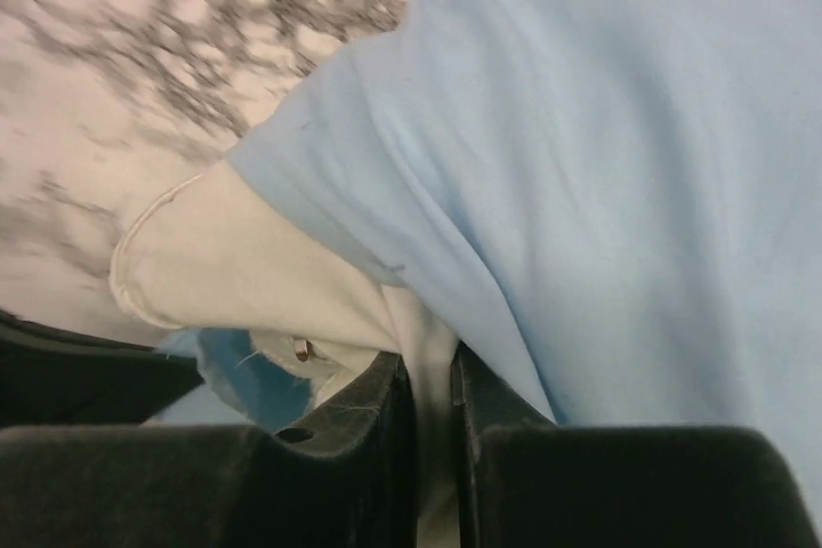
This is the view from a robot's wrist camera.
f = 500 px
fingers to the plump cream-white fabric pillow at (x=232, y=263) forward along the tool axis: 1.7 centimetres
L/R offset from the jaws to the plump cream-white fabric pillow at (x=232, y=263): 6.2 centimetres to the left
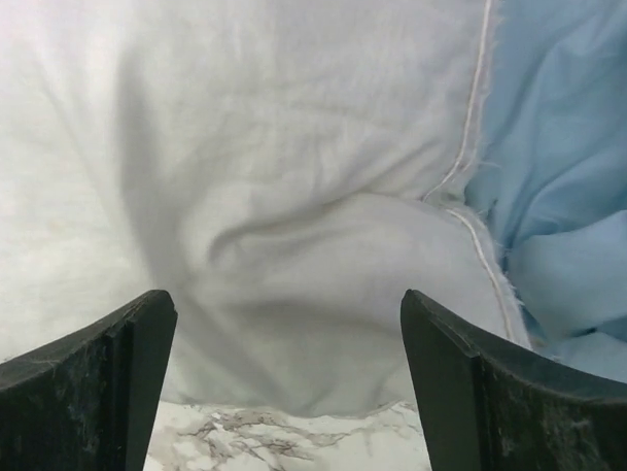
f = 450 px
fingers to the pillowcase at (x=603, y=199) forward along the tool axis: 11.1 centimetres
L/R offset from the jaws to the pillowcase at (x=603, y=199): 19.0 centimetres to the right
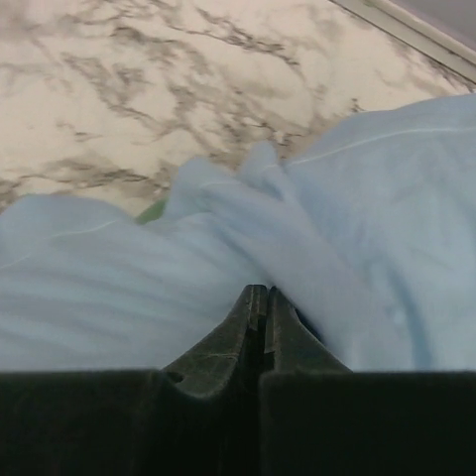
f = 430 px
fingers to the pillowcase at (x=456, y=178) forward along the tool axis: 5.4 centimetres
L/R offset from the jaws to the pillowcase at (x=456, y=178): 7.8 centimetres to the right
